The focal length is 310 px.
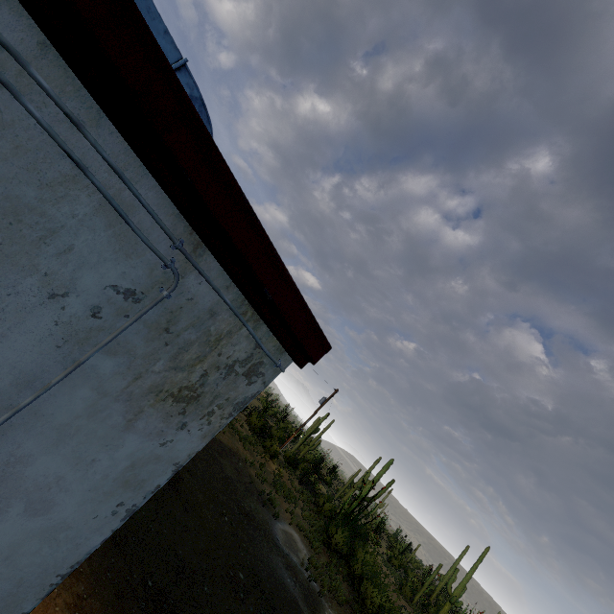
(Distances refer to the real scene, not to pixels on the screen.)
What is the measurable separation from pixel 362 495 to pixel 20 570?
96.4ft

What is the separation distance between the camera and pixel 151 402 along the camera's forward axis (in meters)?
1.58

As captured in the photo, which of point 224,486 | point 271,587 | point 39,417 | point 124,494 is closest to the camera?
point 39,417

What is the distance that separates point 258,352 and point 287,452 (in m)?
30.2

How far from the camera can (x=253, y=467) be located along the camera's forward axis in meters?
19.5

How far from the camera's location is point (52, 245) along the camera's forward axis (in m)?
1.10

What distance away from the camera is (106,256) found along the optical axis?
47.6 inches

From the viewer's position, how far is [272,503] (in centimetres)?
1641

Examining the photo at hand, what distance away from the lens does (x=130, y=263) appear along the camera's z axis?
1269mm

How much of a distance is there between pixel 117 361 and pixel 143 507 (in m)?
7.72

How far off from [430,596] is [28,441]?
70.5 metres

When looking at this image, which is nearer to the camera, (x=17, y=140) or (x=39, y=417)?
(x=17, y=140)

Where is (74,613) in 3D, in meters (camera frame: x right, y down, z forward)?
(-3.16, 4.16, 4.17)

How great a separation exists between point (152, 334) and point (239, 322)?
1.45 feet

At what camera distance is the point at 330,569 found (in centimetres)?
1622

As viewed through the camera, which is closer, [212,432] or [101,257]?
[101,257]

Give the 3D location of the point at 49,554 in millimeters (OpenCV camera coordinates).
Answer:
(-1328, 1274, 1583)

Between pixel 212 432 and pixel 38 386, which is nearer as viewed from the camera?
pixel 38 386

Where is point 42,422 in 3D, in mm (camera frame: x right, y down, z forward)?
(-1129, 494, 1312)

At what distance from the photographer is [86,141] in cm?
104

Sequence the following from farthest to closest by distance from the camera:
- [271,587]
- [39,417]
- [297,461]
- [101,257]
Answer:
1. [297,461]
2. [271,587]
3. [39,417]
4. [101,257]

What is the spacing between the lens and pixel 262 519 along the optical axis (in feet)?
44.4

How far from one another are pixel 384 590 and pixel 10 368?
66.3 feet
